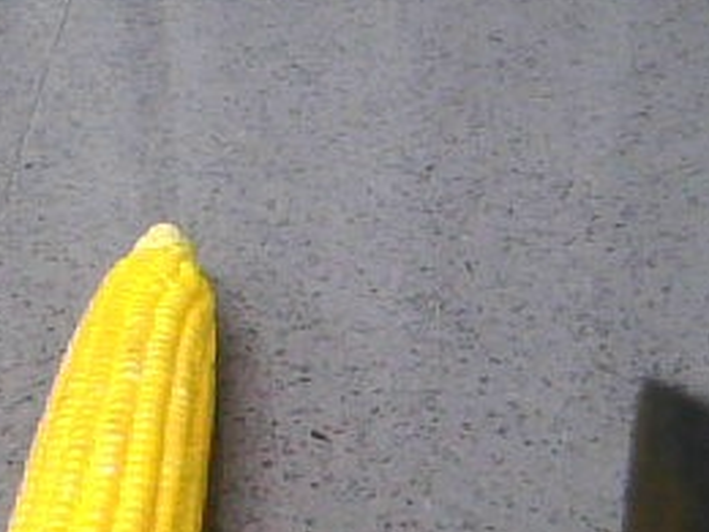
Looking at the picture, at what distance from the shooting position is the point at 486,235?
0.50 meters

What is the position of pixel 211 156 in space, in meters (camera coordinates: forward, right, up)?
(0.538, -0.057, 0.044)

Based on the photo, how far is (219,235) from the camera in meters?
0.50

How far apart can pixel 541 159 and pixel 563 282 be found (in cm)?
7.6

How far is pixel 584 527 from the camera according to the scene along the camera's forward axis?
392 mm

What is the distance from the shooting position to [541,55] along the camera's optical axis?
603mm

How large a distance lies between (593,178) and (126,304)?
212 millimetres

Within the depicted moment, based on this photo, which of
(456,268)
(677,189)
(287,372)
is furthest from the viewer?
(677,189)

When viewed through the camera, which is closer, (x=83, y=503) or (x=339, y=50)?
(x=83, y=503)

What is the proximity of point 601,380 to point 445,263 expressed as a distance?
0.242 feet

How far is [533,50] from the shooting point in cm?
60.8

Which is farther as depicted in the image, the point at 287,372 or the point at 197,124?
the point at 197,124

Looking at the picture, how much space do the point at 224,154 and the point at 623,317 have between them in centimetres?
17.1

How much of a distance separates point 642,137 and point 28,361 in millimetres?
262

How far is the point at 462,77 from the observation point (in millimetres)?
588

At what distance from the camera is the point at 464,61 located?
1.971ft

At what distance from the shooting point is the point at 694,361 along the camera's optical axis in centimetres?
44.9

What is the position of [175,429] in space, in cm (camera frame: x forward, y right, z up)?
(36.0, -4.8, -4.4)

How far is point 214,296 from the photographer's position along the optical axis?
1.401 ft

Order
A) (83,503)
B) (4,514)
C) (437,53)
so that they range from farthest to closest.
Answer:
(437,53)
(4,514)
(83,503)

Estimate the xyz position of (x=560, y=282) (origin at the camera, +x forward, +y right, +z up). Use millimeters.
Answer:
(479, 70, -5)

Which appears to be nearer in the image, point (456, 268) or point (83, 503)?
point (83, 503)

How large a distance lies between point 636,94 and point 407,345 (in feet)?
0.62
